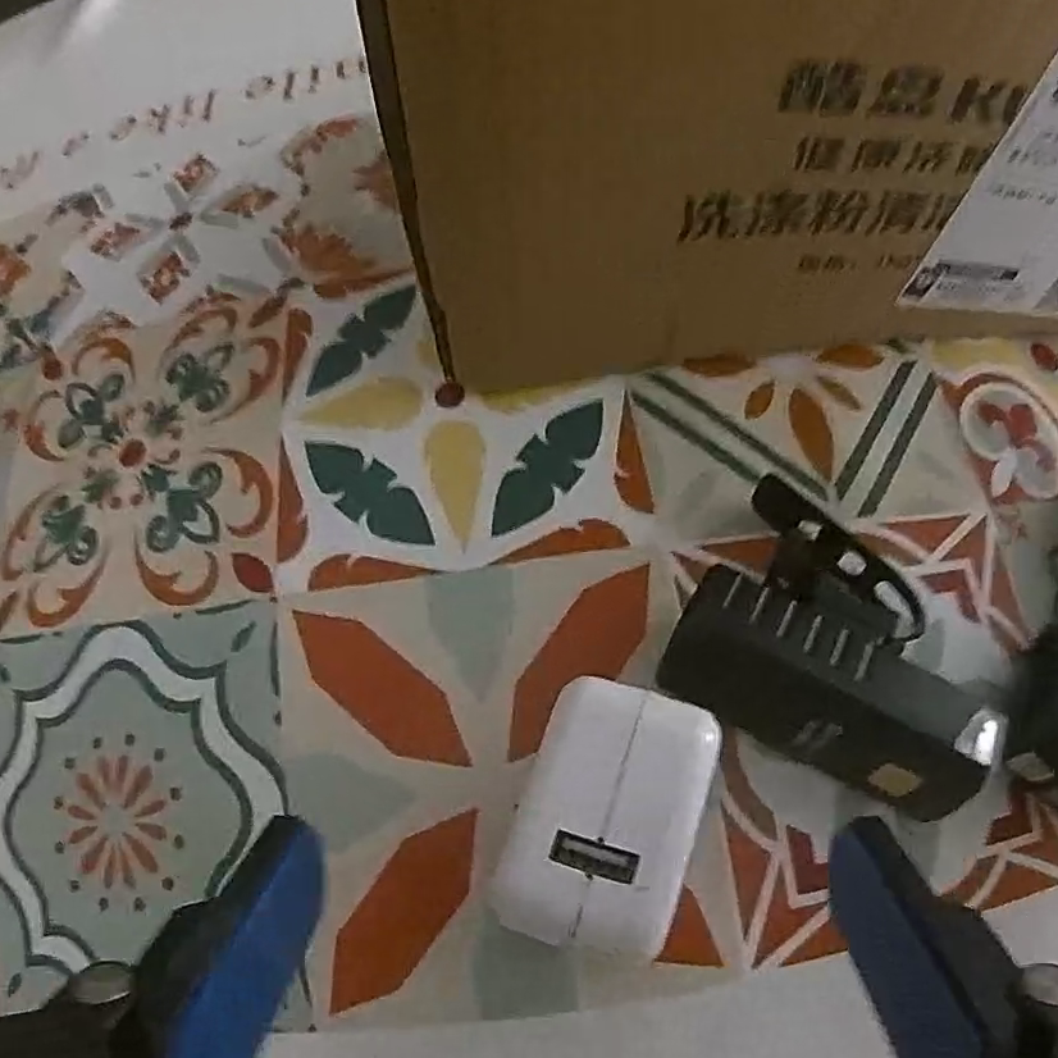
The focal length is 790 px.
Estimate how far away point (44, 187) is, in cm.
24.2
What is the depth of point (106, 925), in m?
0.152
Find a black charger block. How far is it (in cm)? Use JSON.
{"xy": [826, 711], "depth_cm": 14.6}
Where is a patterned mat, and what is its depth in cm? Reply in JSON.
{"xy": [71, 545], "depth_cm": 18.3}
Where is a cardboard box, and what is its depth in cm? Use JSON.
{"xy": [711, 71], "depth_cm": 10.9}
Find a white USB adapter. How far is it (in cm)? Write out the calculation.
Position in the image: (609, 826)
Edges: (568, 947), (644, 689)
Apparent size = √((644 - 568)² + (947 - 689)²) = 269 px
Real size ≈ 4.3 cm
Depth = focal length × real size / apparent size = 790 × 4.3 / 269 = 12.6 cm
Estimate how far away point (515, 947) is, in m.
0.154
